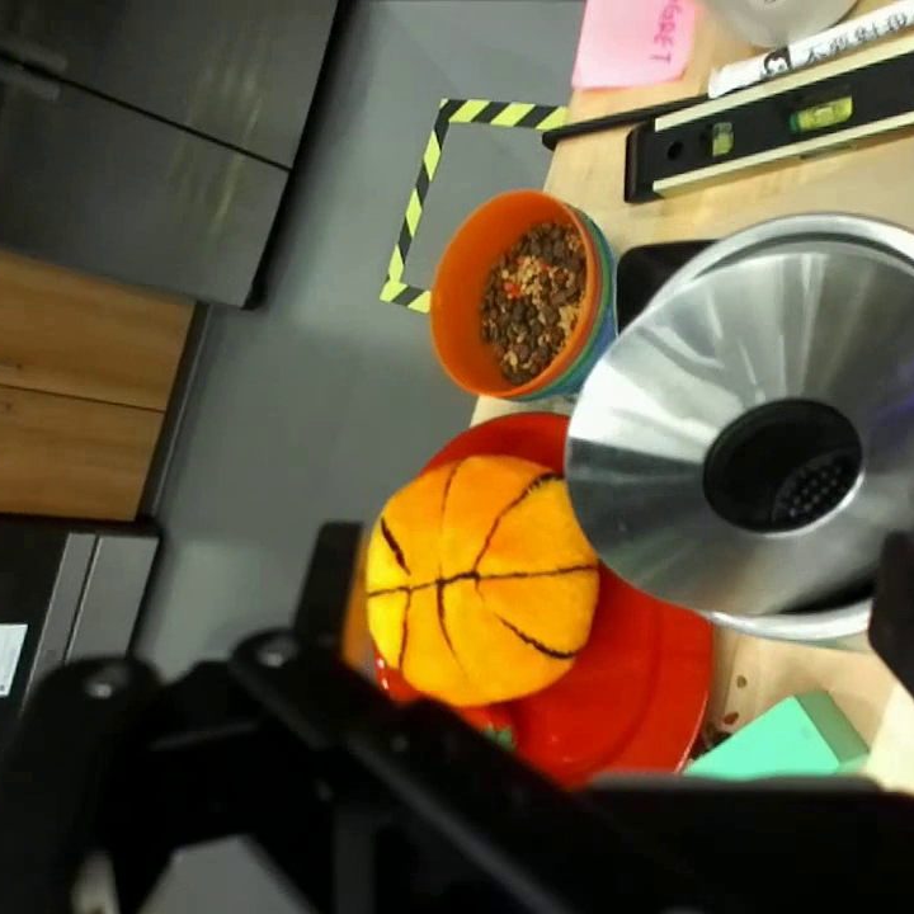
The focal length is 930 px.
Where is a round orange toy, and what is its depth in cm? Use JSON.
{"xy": [481, 560], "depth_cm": 49.1}
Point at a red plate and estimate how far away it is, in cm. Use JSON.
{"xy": [611, 721], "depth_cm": 53.0}
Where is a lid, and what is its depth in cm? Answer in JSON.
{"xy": [781, 420], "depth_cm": 23.3}
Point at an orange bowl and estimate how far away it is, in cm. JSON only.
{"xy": [516, 211], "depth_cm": 55.2}
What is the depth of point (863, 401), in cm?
22.7
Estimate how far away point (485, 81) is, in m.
2.051
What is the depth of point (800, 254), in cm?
24.4
